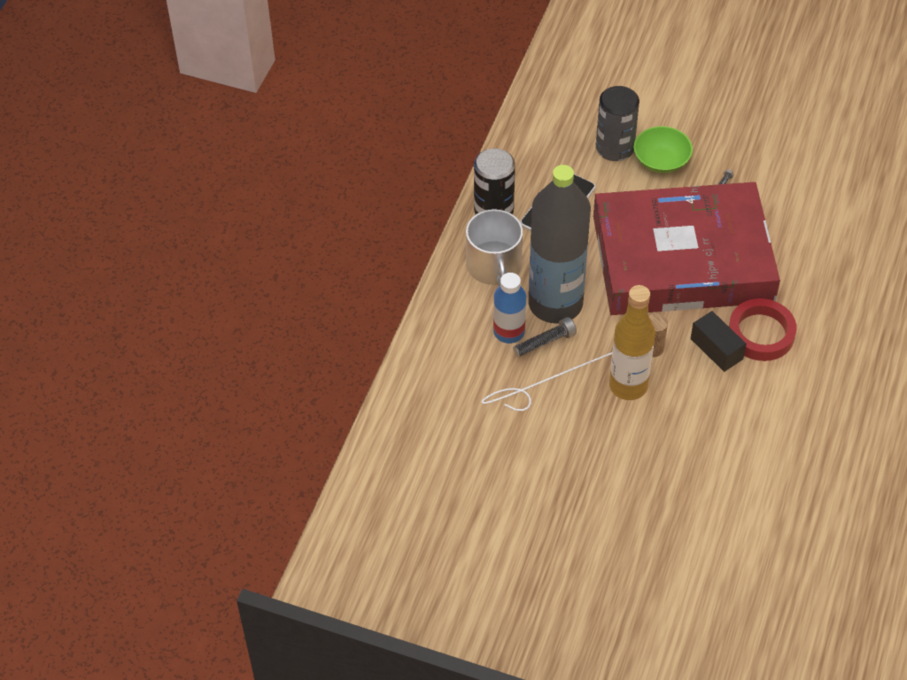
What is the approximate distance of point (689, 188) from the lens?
2.95 m

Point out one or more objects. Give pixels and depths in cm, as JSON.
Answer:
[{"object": "block", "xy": [717, 341], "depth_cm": 278.7}, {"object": "bottle", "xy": [558, 248], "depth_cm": 271.1}]

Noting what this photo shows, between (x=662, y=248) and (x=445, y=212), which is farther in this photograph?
(x=445, y=212)

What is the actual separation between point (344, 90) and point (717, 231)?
1.71m

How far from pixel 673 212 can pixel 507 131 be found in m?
0.35

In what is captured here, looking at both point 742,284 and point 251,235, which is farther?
point 251,235

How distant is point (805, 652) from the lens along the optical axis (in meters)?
2.53

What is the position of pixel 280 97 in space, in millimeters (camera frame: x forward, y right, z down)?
(4385, -420, -587)

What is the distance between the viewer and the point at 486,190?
291.4 cm

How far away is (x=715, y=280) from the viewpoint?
2.84m

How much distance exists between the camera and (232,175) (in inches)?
166.93

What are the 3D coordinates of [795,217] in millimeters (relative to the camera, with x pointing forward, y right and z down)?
(2987, 565, -203)

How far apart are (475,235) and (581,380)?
1.016 ft

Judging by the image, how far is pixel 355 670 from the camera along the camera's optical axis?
2.50m

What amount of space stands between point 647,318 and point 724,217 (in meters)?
0.35

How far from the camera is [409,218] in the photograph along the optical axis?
163.74 inches

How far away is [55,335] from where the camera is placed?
3973mm

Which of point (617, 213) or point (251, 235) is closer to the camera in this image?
point (617, 213)
